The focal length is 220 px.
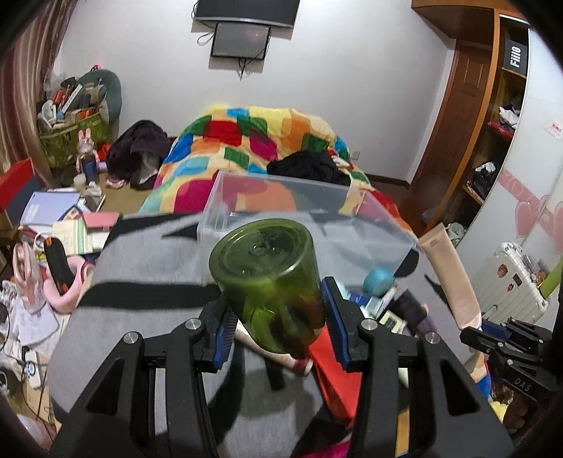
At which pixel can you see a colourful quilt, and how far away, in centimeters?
(254, 141), 83.2 centimeters

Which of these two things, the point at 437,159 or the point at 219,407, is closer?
the point at 219,407

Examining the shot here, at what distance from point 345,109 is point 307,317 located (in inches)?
79.66

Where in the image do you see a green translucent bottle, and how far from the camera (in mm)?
(267, 279), 71 mm

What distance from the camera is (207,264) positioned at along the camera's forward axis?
0.214m

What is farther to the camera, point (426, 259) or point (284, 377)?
point (426, 259)

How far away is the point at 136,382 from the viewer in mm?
43

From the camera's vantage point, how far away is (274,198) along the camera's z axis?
0.351 meters

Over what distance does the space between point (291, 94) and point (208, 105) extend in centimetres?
67.0

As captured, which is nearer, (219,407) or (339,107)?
(219,407)

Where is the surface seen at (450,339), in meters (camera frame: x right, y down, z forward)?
(0.230, 0.152, 0.202)

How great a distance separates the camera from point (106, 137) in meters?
1.201

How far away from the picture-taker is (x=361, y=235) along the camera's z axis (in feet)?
1.214

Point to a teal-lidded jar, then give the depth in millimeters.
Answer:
(378, 281), 240 millimeters

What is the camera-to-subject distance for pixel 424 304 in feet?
0.767

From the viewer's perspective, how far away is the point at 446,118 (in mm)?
1574

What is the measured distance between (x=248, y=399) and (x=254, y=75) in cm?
180.9

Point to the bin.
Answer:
(303,219)

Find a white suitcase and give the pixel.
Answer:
[512, 279]

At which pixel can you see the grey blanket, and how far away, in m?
[147,261], 0.229 m

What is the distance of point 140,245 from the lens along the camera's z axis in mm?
250

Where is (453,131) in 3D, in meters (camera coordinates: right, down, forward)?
(1.732, -0.977, 1.516)

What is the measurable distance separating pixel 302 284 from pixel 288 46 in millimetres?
1825
